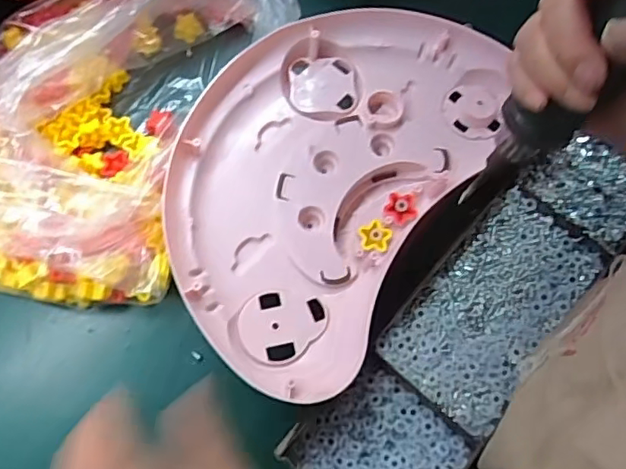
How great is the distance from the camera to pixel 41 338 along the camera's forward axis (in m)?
0.440

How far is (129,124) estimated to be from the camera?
49.2 centimetres

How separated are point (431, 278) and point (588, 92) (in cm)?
19.5

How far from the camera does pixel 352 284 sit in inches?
17.16

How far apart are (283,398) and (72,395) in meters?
0.177

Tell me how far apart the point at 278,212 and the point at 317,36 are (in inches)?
6.13

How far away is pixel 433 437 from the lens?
1.355ft

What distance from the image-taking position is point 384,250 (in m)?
0.462

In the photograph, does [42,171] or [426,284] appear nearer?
[42,171]

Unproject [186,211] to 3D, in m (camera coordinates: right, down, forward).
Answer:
(-0.095, -0.017, 0.428)

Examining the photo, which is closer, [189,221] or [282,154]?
[189,221]

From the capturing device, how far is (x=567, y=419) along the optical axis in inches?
10.47

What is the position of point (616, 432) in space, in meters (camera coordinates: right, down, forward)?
(0.124, 0.081, 0.243)

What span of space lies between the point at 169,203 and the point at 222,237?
4.8 cm

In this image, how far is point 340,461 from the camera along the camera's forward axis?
0.416 metres

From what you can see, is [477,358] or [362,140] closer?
[477,358]

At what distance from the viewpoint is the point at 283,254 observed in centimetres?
44.3

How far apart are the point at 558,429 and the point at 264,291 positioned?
224mm

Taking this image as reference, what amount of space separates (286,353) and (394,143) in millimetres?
193

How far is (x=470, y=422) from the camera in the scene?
40.8 centimetres

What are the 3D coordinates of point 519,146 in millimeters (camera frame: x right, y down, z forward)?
(122, -52, 346)
